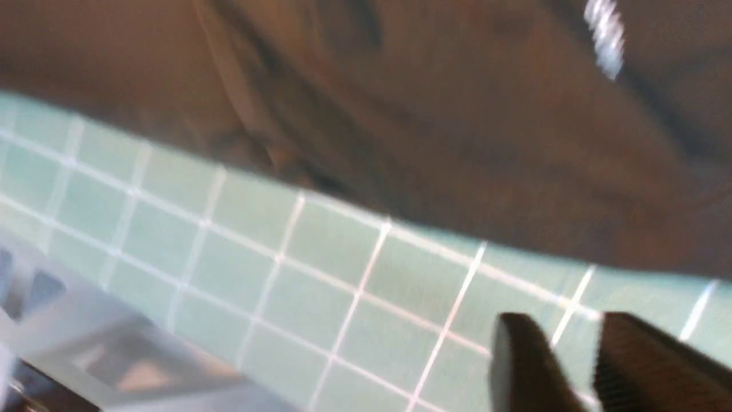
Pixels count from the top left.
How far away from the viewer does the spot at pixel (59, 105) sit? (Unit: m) 0.308m
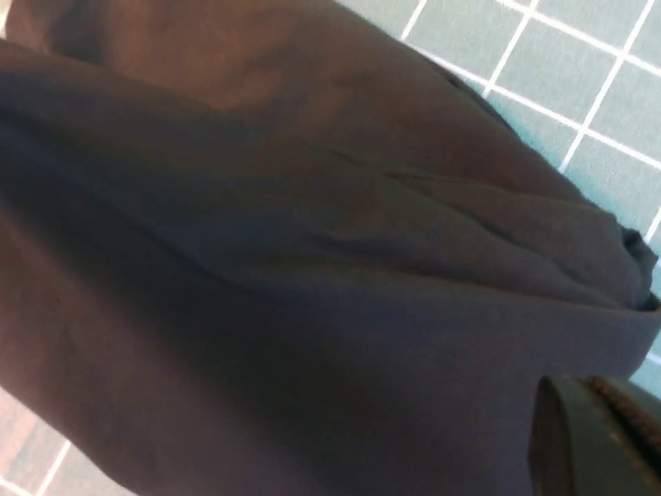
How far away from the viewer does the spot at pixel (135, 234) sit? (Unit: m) 0.291m
